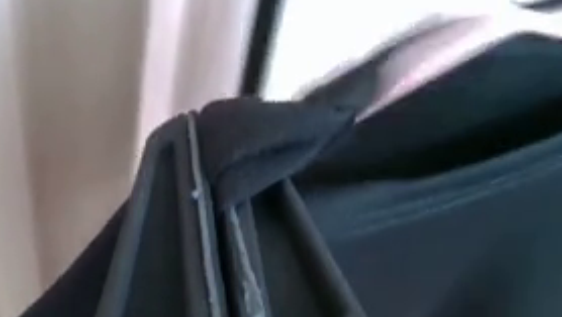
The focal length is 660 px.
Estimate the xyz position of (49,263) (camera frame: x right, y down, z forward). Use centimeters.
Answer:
(-28.9, 13.2, 78.8)

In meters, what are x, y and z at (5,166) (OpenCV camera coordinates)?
(-0.282, 0.008, 0.639)

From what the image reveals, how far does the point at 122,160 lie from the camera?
0.74 meters

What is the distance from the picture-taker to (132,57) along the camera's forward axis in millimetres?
646

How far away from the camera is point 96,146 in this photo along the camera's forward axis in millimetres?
696

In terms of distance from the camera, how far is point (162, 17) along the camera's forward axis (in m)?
0.63

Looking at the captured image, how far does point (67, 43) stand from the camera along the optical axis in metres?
0.58

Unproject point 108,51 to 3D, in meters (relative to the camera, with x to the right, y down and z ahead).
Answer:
(-0.166, -0.104, 0.617)

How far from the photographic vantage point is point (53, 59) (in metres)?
0.58

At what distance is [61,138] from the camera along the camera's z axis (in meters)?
0.66

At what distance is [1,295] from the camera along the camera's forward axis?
779 mm

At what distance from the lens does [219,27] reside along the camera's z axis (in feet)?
2.22
